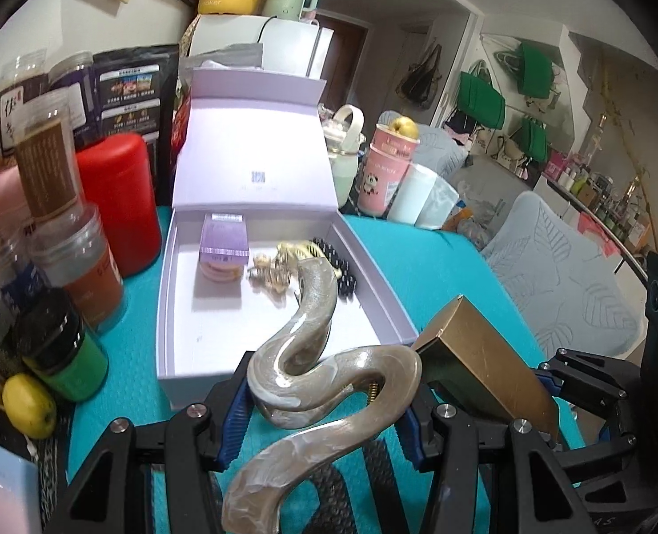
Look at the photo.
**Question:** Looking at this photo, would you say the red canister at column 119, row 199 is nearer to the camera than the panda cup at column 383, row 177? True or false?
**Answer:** True.

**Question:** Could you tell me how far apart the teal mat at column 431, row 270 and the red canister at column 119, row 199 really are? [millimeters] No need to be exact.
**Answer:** 443mm.

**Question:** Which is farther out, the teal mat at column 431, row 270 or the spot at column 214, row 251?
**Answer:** The teal mat at column 431, row 270.

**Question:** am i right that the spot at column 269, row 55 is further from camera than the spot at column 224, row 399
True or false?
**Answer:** True.

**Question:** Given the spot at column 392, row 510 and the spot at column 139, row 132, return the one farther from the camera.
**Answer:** The spot at column 139, row 132.

